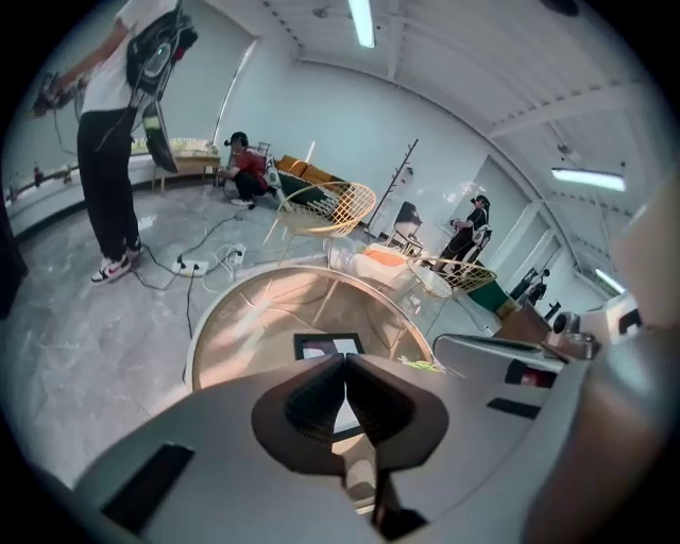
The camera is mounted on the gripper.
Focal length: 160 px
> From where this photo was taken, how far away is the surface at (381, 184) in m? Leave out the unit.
2.68
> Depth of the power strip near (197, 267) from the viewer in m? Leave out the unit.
0.78
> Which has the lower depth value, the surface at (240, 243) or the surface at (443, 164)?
surface at (240, 243)
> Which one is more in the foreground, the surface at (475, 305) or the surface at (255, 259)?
surface at (255, 259)
